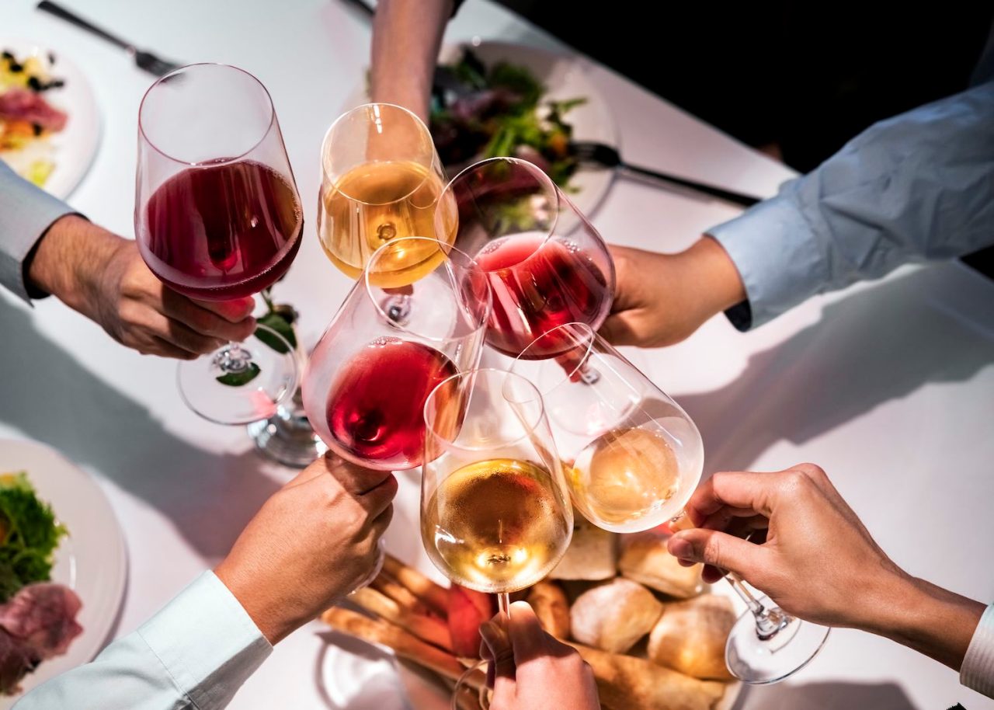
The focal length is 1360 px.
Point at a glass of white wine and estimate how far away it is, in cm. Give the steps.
Pixel: (648, 475)
Edge pixels: (543, 335), (791, 672)
Size in pixels = sqrt((791 - 543)^2 + (672 - 335)^2) = 418 px
True size ≈ 25.3 cm
Depth = focal length * true size / size in pixels = 1360 * 25.3 / 418 = 82.3 cm
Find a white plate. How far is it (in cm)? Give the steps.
Pixel: (557, 89)
Edge pixels: (454, 43), (617, 145)
Size in pixels = sqrt((617 - 454)^2 + (145 - 43)^2) = 192 px
True size ≈ 16.5 cm
Depth = focal length * true size / size in pixels = 1360 * 16.5 / 192 = 116.9 cm
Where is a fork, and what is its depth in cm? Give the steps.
Pixel: (620, 165)
Edge pixels: (568, 145), (755, 203)
Size in pixels = sqrt((755 - 568)^2 + (203 - 145)^2) = 196 px
True size ≈ 16.1 cm
Depth = focal length * true size / size in pixels = 1360 * 16.1 / 196 = 111.7 cm
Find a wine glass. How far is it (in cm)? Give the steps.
Pixel: (220, 224)
Edge pixels: (199, 64), (245, 422)
Size in pixels = sqrt((245 - 199)^2 + (422 - 64)^2) = 361 px
True size ≈ 22.3 cm
Depth = focal length * true size / size in pixels = 1360 * 22.3 / 361 = 84.0 cm
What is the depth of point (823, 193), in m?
1.036
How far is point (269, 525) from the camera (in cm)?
84.7
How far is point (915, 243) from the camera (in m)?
1.033
